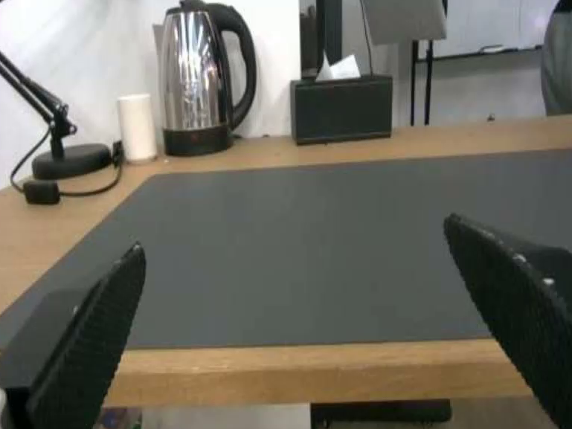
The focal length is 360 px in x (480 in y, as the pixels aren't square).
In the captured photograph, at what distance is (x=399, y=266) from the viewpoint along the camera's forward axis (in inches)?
12.03

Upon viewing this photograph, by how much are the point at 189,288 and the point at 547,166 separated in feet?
1.68

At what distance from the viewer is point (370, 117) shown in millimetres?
745

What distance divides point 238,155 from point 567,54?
1042mm

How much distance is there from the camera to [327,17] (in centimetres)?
92.2

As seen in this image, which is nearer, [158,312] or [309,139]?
[158,312]

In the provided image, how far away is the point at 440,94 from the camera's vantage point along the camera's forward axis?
293.8cm

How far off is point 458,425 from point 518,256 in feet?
4.65

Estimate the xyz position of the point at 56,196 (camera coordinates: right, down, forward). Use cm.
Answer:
(-33.2, -1.9, 49.4)

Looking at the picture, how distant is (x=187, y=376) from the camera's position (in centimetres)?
20.0

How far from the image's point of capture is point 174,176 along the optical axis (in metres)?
0.58

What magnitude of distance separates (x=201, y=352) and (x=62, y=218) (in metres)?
0.34

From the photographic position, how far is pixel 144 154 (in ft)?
2.24

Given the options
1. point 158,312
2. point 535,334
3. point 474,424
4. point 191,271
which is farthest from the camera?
point 474,424

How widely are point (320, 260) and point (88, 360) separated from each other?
9.91 inches

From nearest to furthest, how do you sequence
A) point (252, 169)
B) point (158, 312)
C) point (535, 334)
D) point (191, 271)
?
1. point (535, 334)
2. point (158, 312)
3. point (191, 271)
4. point (252, 169)

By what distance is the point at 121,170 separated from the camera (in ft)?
2.14

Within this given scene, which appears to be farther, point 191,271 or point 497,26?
point 497,26

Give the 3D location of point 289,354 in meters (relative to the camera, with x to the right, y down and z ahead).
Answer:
(0.002, 0.061, 0.210)

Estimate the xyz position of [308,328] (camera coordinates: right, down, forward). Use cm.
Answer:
(1.4, 5.5, 23.4)

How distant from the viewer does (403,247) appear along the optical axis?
1.102ft

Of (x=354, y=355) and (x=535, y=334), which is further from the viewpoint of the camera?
(x=354, y=355)

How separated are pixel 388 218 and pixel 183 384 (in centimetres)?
26.7
